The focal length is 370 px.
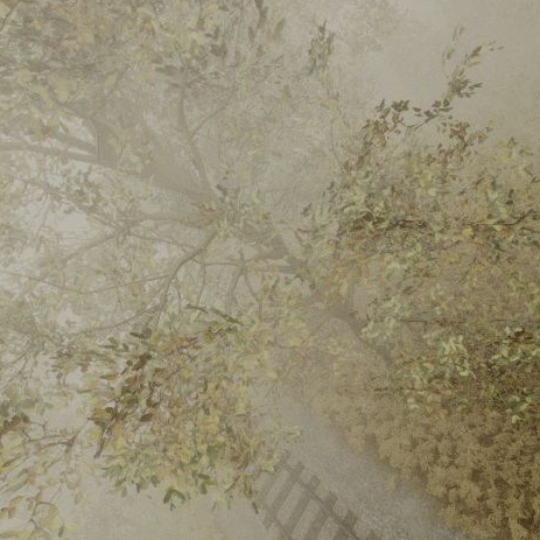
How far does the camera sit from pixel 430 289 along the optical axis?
9.91m

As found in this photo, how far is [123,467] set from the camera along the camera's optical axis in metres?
5.56

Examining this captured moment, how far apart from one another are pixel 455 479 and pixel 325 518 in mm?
4387

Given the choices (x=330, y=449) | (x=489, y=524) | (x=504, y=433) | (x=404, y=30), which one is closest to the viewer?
(x=489, y=524)

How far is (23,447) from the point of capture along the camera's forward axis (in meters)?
4.51

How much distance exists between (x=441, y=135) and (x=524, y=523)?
2001cm

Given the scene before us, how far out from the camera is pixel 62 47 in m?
6.00

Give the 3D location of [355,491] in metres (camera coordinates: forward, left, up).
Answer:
(11.35, -2.78, -7.18)

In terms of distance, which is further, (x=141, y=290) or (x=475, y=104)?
(x=475, y=104)

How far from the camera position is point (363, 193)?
8.04 m

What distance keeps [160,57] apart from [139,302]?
186 inches

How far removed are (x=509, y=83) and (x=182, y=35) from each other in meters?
20.6

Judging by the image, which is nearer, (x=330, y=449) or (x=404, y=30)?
(x=330, y=449)

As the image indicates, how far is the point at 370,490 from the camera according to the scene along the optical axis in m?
11.0

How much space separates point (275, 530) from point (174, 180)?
12088 millimetres

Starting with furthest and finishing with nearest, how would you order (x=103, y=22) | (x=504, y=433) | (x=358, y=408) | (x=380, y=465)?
(x=358, y=408)
(x=380, y=465)
(x=504, y=433)
(x=103, y=22)

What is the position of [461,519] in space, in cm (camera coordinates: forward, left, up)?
(846, -480, -626)

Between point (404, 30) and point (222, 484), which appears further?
point (404, 30)

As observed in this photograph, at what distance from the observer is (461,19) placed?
2795cm

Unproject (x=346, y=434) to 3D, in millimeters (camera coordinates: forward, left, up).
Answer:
(13011, -2855, -6033)

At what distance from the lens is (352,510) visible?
10902 mm

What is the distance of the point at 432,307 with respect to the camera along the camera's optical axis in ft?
31.1

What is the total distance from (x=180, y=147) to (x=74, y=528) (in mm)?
10718
